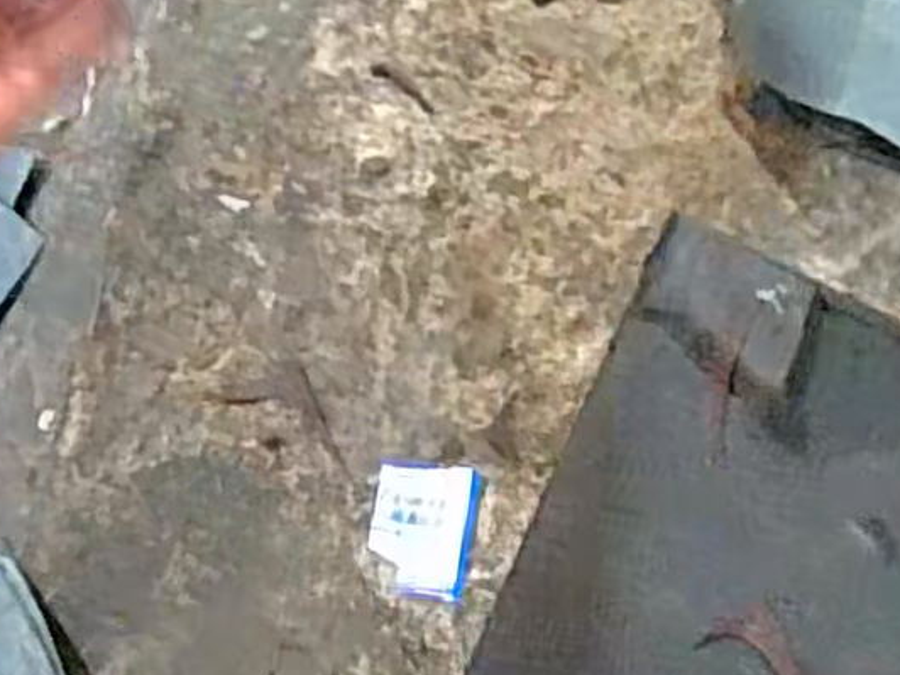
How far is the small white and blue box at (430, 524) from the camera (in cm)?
58.9
